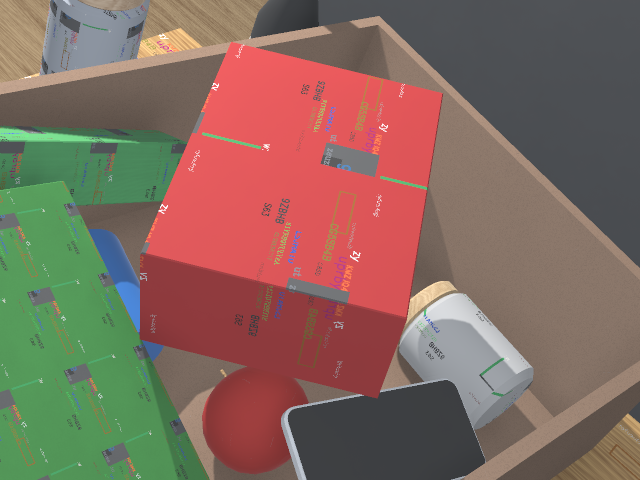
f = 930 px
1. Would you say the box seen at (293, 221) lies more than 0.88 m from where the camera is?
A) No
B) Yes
A
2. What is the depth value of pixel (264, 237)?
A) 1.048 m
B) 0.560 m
B
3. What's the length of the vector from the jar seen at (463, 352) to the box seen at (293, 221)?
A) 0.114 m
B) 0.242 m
B
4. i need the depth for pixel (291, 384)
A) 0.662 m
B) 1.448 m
A
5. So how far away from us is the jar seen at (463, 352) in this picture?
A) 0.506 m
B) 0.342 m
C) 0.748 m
C
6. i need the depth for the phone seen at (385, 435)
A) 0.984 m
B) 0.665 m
B
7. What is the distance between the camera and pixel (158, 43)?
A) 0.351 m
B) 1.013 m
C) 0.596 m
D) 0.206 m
B
